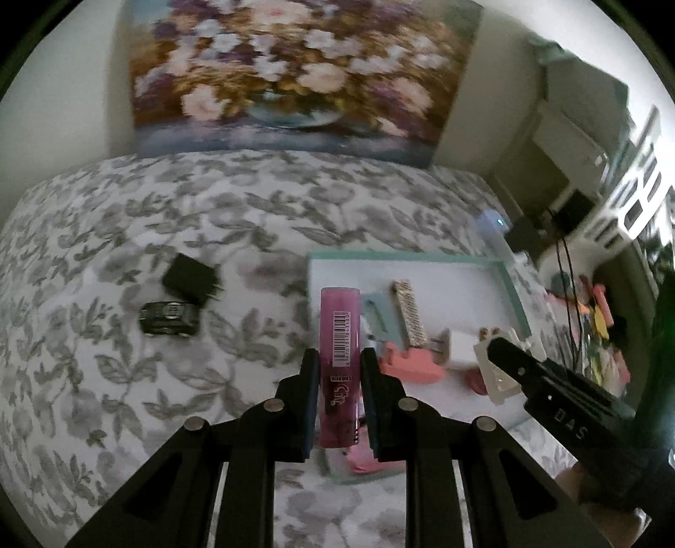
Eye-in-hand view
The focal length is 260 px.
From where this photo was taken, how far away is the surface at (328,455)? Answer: 7.7in
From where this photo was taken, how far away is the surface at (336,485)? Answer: 7.3in
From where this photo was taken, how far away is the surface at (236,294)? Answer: 10.3in
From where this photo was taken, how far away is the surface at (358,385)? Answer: 4.6in
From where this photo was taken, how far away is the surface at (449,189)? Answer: 17.7in
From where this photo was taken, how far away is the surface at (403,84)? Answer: 12.8in
